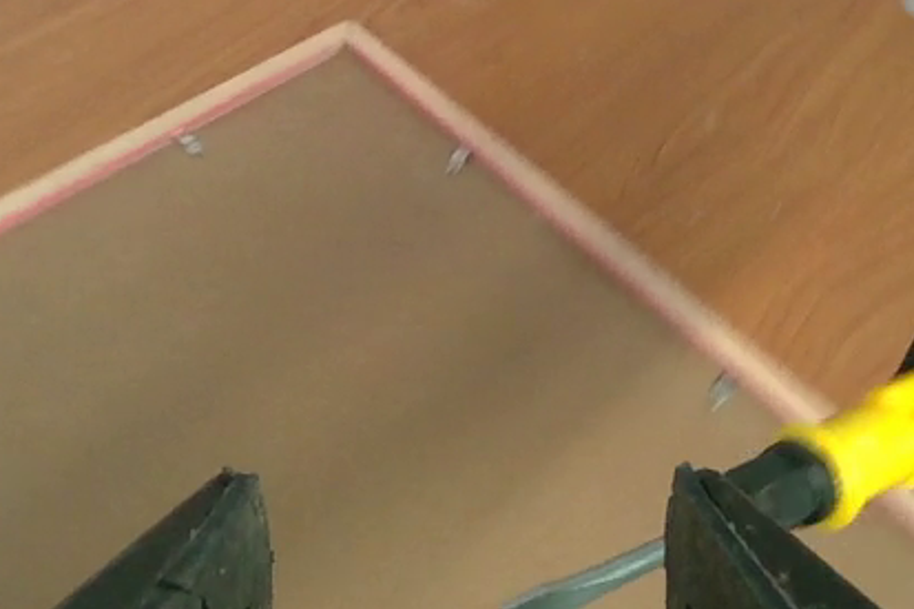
(1) Sideways adjustment for the screwdriver @ (906, 419)? A rough figure will do.
Solution: right 8 cm
(2) How far does the hand have to reach forward to get level with the screwdriver @ (906, 419)? A rough figure will do.
Solution: 6 cm
